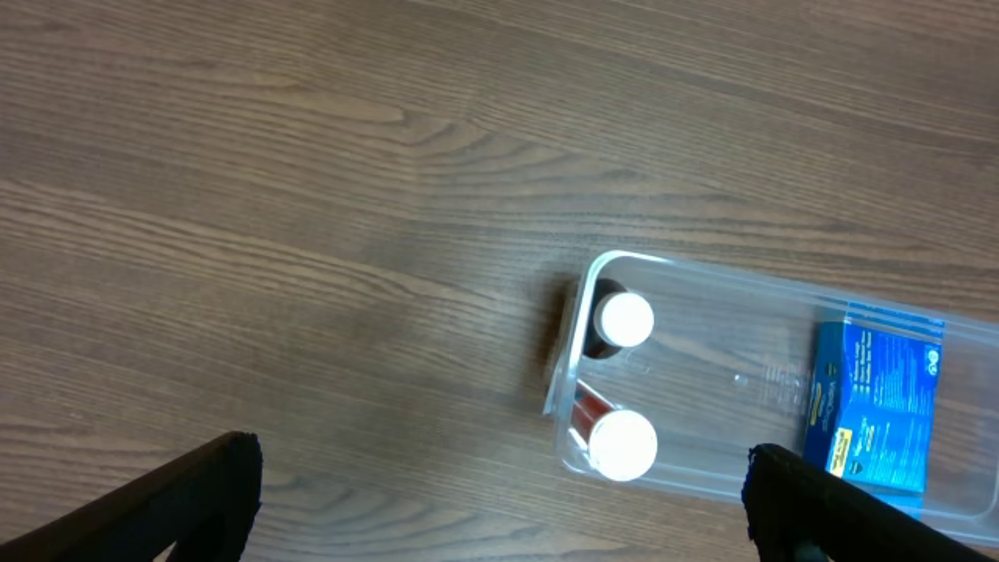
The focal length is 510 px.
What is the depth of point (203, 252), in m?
0.371
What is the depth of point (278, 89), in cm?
38.4
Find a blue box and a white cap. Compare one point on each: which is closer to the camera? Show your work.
Blue box: at (868, 431), depth ≈ 36.2 cm
White cap: at (622, 436), depth ≈ 24.6 cm
Compare the depths: 24.6 < 36.2
Closer: white cap
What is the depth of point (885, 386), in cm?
36.6
